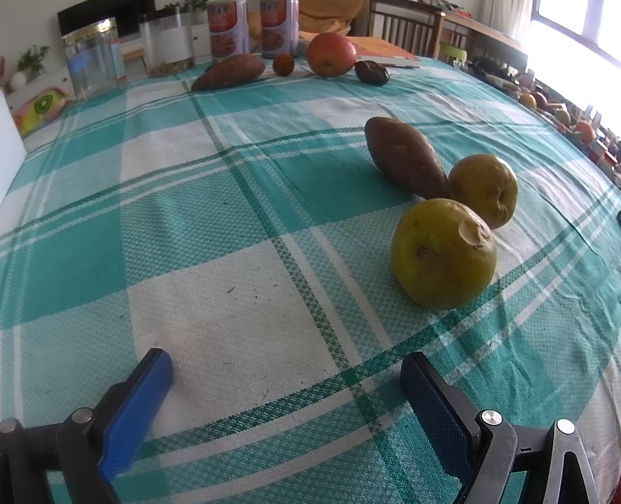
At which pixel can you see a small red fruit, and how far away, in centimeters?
(284, 64), 34.2 centimeters

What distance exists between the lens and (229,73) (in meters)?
0.299

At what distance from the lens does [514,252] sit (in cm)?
16.6

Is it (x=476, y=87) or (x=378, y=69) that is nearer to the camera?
(x=378, y=69)

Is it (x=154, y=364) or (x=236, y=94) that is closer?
(x=154, y=364)

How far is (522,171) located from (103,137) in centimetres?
43.3

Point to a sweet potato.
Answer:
(405, 156)

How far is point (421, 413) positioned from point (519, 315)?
0.092 m

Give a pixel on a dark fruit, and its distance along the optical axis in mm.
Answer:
(372, 72), 339 mm

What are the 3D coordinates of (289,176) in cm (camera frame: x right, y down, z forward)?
(-1.3, -5.0, 19.3)

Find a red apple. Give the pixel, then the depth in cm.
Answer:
(331, 55), 32.3 cm

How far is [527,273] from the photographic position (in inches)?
6.15

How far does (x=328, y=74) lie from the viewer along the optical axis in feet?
1.153

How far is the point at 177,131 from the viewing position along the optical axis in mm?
234

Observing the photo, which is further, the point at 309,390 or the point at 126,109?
the point at 126,109

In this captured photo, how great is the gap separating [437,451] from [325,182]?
0.162 metres

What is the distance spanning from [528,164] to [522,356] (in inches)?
10.03

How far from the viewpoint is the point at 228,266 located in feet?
0.461

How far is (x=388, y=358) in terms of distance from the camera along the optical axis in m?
0.116

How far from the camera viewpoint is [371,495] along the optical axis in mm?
78

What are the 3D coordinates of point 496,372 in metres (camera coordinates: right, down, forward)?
(0.088, 0.054, 0.112)
